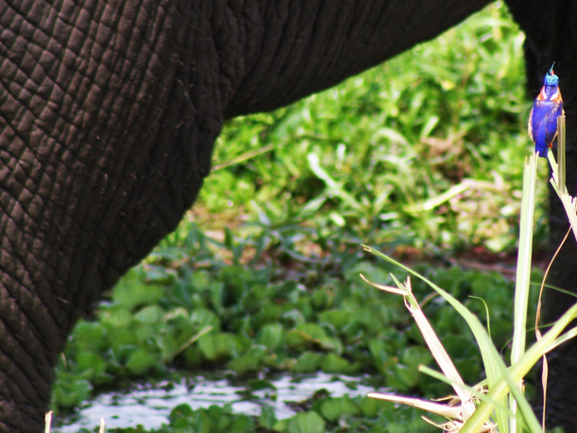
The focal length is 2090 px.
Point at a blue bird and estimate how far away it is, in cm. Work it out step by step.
Pixel: (546, 113)
Edge pixels: (539, 154), (552, 64)
Apparent size = √((552 − 539)² + (154 − 64)²) = 91 px
Physical size ≈ 12.0 cm
Distance = focal length × physical size / apparent size = 2090 × 12.0 / 91 = 275.6 cm
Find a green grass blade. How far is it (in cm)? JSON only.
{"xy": [491, 403], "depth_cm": 255.5}
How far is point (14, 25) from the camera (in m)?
3.437
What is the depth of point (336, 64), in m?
3.868
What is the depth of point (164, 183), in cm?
365.0
